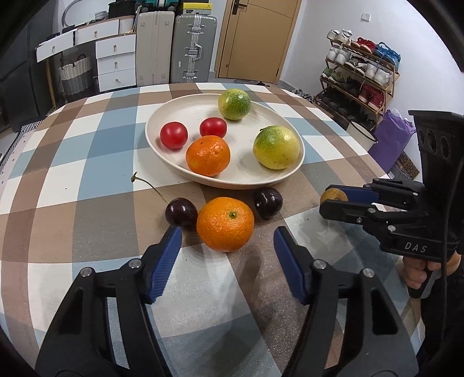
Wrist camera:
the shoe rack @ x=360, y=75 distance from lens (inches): 49.1
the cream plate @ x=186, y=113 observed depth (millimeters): 335
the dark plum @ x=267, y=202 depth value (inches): 8.0
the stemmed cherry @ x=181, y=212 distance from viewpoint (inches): 6.8
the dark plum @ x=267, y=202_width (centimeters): 3.5
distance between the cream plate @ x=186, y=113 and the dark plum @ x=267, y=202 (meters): 0.246
